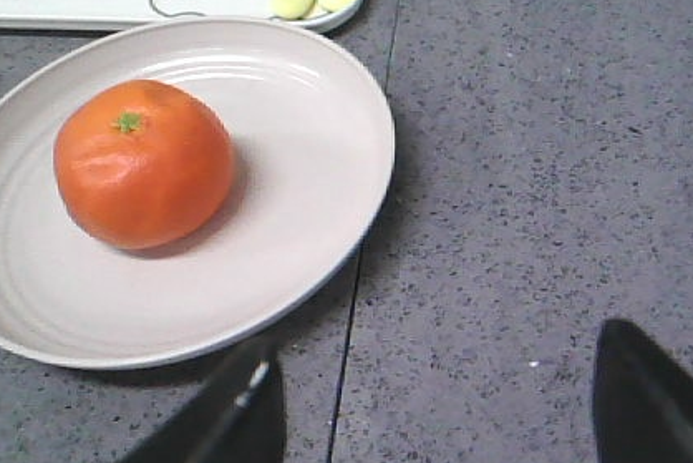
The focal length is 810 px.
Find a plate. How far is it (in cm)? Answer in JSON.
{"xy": [305, 170], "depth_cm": 37.4}
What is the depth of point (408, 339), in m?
0.311
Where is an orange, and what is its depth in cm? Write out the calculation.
Pixel: (143, 163)
Opposite edges: (70, 213), (217, 115)
Size in the image = sqrt((217 - 70)^2 + (213 - 115)^2) = 177 px
Physical size ≈ 7.0 cm
Distance from the camera = focal length * physical size / size in the image = 810 * 7.0 / 177 = 32.0 cm
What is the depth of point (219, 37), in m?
0.432
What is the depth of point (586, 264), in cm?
32.7
